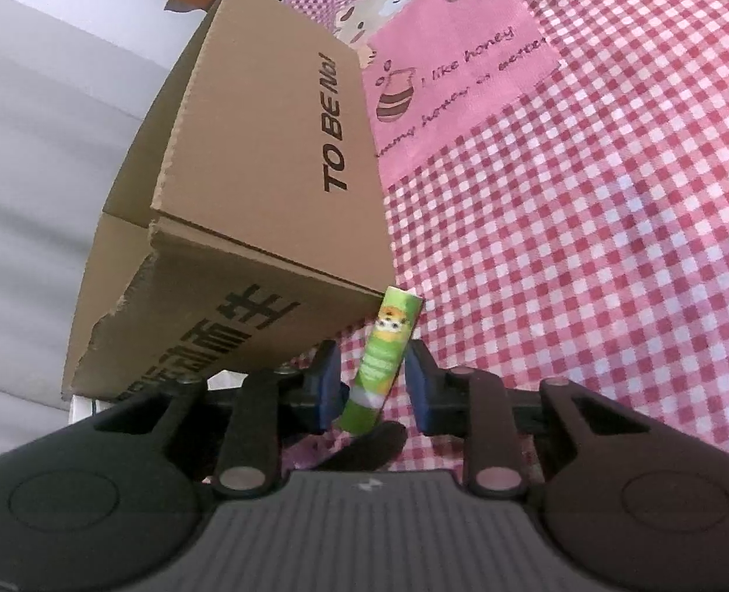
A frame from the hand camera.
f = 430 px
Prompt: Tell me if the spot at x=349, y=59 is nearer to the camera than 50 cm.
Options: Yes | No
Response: Yes

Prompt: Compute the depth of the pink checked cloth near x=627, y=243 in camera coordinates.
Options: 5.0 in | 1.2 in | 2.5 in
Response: 5.0 in

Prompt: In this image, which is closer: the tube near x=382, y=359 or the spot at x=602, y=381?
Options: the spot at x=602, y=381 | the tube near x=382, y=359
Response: the spot at x=602, y=381

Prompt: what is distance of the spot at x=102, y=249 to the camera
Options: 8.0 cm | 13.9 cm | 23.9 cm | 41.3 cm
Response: 41.3 cm

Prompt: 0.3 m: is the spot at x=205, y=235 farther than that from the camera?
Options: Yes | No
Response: No

